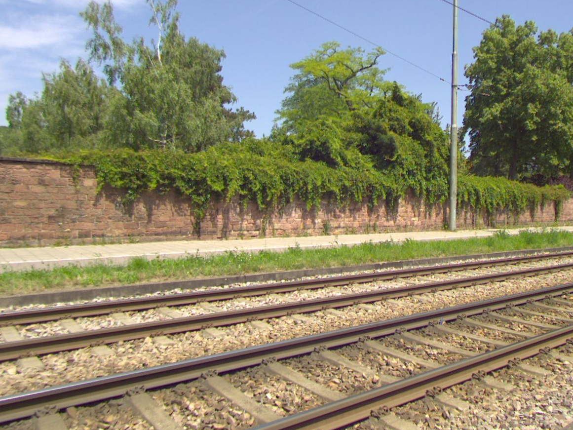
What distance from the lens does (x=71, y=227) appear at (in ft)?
43.0

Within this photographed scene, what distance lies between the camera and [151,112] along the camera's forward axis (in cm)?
2859

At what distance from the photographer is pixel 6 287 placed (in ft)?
23.9

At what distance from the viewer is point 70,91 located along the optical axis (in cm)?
3835

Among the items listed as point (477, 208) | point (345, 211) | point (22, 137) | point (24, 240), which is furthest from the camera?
point (22, 137)

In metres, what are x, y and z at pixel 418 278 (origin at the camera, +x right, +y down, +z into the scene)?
(2.87, 1.33, 10.46)

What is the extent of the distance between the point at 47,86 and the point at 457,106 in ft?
104

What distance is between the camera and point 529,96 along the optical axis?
113 feet

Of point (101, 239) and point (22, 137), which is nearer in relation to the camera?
point (101, 239)

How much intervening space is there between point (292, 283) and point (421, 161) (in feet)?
46.0

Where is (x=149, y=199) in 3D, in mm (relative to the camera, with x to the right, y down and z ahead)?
(-3852, -435, 14227)

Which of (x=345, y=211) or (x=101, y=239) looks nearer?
(x=101, y=239)

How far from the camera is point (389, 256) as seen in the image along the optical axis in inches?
459

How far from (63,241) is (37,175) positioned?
1.71 metres

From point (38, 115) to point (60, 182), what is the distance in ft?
155

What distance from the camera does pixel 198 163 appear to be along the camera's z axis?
14745mm

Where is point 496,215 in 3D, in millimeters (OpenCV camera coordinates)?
(11423, 8, 25847)

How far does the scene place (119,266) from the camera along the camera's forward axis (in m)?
8.95

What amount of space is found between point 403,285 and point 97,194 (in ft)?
29.0

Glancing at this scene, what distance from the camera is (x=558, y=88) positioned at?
1296 inches

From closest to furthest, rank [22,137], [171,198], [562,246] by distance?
[171,198]
[562,246]
[22,137]

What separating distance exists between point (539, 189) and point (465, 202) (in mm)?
8071

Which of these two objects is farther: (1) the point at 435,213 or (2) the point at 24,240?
(1) the point at 435,213
